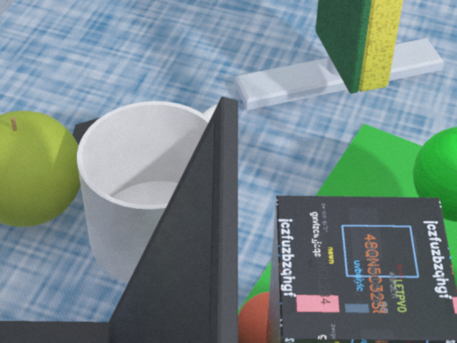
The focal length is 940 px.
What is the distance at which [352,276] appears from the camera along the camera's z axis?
0.371 metres

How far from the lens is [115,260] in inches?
23.04

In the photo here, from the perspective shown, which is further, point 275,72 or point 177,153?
point 275,72

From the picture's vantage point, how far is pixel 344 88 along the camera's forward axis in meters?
0.716

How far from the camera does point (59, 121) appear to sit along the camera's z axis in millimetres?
696

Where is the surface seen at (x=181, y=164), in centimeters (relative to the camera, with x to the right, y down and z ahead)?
(-3.2, -0.5, 63.5)

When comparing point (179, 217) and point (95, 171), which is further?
point (95, 171)

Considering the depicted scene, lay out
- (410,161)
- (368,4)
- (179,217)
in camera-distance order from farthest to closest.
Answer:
(410,161) > (368,4) > (179,217)

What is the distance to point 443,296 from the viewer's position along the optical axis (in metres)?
0.365

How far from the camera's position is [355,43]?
60.7 cm

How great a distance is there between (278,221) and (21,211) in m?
0.248

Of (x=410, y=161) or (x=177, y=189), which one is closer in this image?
(x=177, y=189)

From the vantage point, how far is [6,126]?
59.2cm

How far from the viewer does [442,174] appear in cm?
53.4

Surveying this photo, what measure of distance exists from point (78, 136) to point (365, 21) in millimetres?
213

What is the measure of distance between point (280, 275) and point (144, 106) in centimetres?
25.2

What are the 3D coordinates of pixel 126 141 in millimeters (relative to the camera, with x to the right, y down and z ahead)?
(-67, -20, 615)

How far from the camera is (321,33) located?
0.670 m

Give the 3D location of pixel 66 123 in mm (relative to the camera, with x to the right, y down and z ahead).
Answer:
(-119, -36, 695)

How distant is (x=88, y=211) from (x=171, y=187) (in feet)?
0.283

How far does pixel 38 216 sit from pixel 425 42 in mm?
337

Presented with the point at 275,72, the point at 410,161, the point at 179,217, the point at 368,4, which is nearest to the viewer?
the point at 179,217

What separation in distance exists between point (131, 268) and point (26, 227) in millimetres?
90
